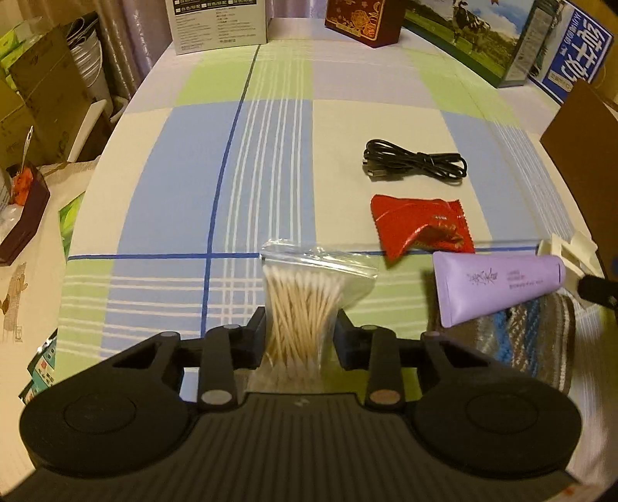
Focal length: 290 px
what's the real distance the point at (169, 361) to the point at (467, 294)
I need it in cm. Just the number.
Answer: 15.3
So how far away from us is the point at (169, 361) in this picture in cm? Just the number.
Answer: 7.4
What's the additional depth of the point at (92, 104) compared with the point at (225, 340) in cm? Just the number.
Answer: 71.8
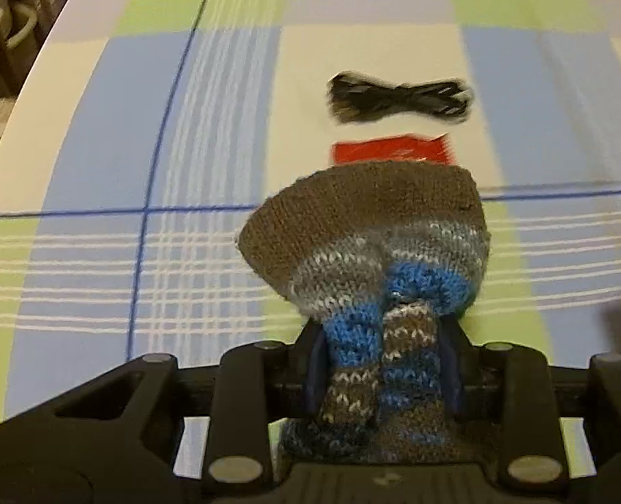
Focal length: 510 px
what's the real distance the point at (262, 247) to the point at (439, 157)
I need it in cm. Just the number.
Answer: 16.7
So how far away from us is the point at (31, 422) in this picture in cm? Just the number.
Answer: 7.0
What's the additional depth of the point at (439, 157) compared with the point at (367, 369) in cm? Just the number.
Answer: 15.3
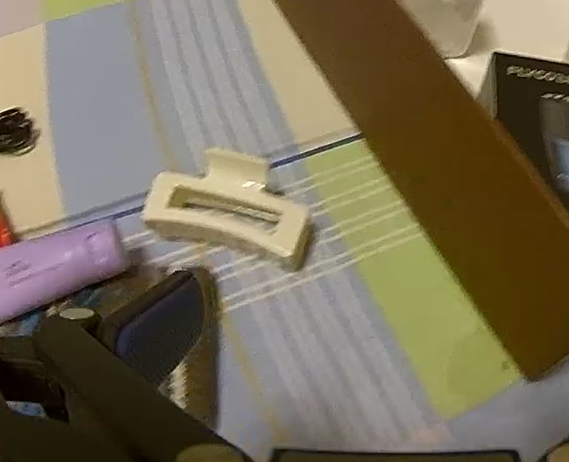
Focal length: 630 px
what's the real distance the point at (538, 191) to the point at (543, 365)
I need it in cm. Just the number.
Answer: 10.0
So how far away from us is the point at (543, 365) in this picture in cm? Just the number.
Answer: 27.7
